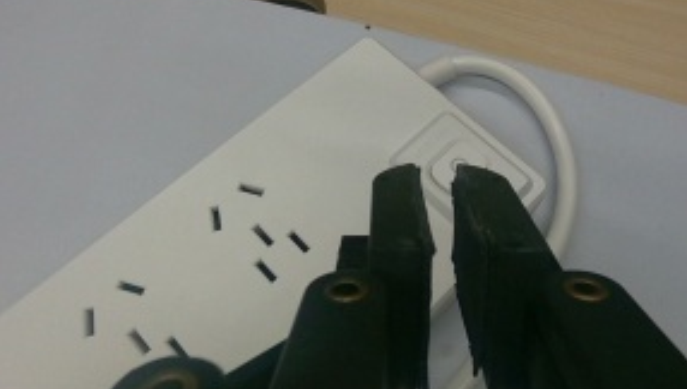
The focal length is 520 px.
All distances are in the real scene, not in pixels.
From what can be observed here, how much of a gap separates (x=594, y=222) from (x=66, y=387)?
6.77 inches

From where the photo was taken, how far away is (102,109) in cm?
21.1

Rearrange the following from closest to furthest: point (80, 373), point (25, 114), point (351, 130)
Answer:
1. point (80, 373)
2. point (351, 130)
3. point (25, 114)

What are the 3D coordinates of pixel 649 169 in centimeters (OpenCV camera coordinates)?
(11.6, -0.9, 18.8)

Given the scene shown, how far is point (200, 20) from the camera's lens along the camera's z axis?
22.6 centimetres

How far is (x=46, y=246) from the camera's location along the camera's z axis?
0.19m

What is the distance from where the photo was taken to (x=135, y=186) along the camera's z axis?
0.20 m

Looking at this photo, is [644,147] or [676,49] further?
[676,49]

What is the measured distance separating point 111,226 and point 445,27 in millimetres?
171

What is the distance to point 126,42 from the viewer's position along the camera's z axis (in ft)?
0.73

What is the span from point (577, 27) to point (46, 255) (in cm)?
24.6

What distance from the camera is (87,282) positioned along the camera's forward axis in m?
0.16

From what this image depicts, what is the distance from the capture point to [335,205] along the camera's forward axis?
0.16 m

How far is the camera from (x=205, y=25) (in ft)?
0.74

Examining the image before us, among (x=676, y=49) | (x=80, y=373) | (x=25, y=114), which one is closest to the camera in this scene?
(x=80, y=373)

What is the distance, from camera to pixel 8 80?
0.720ft

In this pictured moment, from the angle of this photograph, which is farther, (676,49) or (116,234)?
(676,49)

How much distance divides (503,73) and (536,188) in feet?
0.19

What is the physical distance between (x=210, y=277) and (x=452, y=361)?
3.10 inches

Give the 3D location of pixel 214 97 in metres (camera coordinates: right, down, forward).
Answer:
(-0.050, -0.039, 0.210)

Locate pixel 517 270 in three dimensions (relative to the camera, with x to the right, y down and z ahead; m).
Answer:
(0.025, 0.011, 0.072)

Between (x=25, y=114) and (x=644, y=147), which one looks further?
(x=25, y=114)

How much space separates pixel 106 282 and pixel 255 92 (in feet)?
0.30
